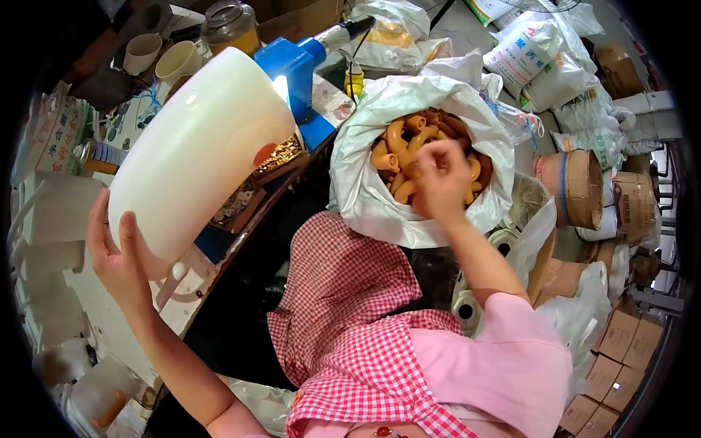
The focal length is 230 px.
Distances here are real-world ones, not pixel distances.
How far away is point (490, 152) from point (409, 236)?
249 mm

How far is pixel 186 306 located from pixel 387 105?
563 mm

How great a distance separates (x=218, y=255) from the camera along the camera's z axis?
37.8 centimetres

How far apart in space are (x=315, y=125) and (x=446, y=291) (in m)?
0.562

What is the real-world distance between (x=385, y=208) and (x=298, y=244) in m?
0.212

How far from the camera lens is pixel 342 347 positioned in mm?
297

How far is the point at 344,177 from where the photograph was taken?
1.244ft

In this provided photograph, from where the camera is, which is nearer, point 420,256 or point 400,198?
point 400,198

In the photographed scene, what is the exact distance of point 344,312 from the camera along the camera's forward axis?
1.465ft

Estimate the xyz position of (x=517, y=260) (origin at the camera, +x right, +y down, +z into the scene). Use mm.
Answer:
(562, 111, 600)

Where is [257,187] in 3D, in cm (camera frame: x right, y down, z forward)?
(-14.9, -6.4, 33.3)

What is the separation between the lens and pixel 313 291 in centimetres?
52.8

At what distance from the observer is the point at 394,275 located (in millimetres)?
471

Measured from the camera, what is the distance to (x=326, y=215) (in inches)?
20.59

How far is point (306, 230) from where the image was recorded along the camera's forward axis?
0.503 meters

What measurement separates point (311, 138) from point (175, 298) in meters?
0.453

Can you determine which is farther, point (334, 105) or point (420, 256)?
point (420, 256)

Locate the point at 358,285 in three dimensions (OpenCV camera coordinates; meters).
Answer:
(0.016, 0.126, 0.481)

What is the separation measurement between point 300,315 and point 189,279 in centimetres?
27.1

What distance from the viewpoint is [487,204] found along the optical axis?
0.428 metres
